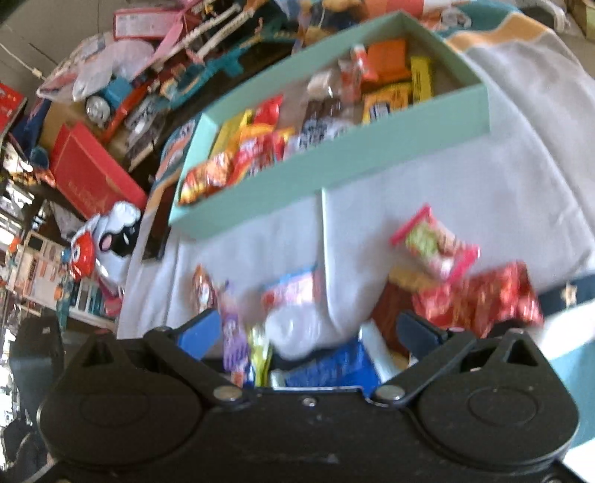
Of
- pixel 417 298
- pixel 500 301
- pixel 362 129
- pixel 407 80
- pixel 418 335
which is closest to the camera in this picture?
pixel 418 335

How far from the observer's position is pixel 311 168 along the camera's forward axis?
0.842 ft

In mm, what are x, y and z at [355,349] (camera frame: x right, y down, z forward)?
(35, 76, 192)

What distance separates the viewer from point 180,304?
1.111 ft

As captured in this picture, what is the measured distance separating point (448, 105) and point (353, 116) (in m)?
0.129

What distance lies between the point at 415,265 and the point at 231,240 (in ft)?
0.724

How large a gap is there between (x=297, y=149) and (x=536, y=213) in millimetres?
257

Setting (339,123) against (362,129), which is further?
(339,123)

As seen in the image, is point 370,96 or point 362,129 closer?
point 362,129

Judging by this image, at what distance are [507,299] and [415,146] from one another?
6.28 inches

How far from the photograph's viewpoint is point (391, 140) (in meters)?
0.227

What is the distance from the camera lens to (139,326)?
379 mm

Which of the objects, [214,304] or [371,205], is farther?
[214,304]

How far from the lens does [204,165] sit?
326 mm

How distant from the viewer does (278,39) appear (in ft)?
1.536

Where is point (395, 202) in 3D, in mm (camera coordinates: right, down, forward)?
(78, -39, 238)

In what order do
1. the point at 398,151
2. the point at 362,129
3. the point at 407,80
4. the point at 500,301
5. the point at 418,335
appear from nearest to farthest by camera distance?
the point at 418,335 < the point at 500,301 < the point at 362,129 < the point at 398,151 < the point at 407,80

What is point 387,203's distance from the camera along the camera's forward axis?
242 millimetres

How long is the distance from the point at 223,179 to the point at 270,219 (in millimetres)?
89

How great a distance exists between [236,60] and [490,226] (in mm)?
625

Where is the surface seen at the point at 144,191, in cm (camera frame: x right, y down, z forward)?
(-54.4, -17.9, 79.1)

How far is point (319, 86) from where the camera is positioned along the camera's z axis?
34.0cm

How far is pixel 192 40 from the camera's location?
1.867 ft
